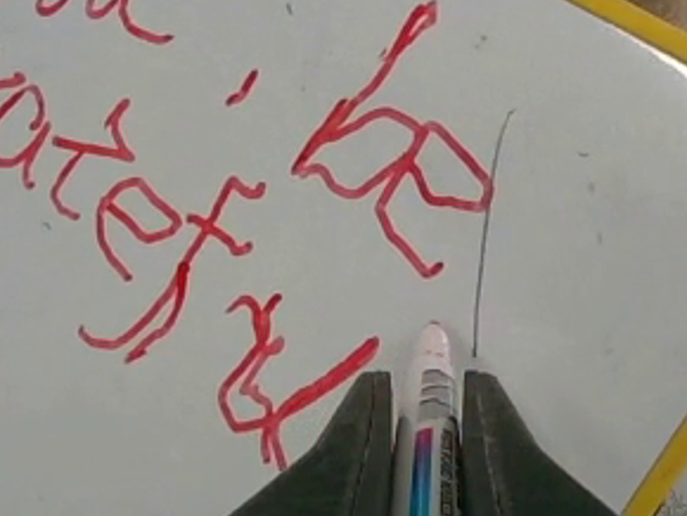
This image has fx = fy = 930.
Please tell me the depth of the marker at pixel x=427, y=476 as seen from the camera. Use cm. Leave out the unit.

11.4

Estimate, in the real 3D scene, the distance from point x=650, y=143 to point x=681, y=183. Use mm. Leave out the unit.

11

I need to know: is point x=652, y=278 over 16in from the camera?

no

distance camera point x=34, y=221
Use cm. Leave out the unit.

25.4

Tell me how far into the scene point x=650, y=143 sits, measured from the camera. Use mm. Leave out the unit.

192

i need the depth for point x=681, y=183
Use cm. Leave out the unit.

18.9

